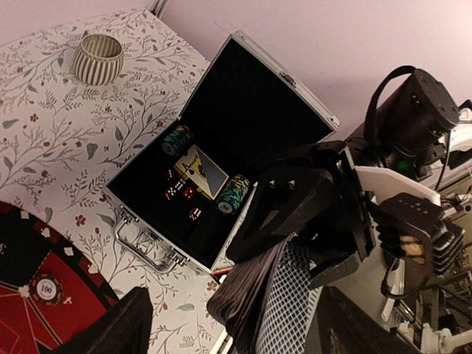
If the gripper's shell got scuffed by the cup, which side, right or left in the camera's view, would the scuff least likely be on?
right
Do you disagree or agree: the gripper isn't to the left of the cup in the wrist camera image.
agree
